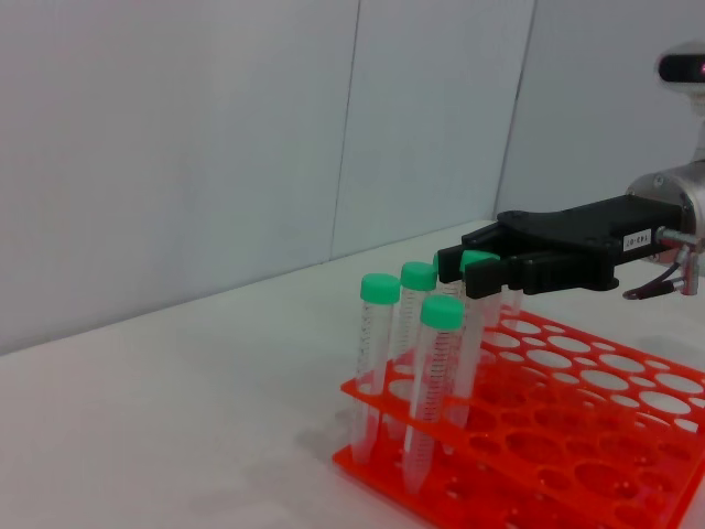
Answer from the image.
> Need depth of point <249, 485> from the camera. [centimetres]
~36.8 cm
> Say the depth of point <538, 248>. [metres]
~0.369 m
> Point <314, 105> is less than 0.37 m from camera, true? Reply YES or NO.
NO
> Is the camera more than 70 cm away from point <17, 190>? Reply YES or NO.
NO
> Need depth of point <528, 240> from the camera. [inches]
~14.6 in
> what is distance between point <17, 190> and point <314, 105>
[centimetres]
~28.8 cm
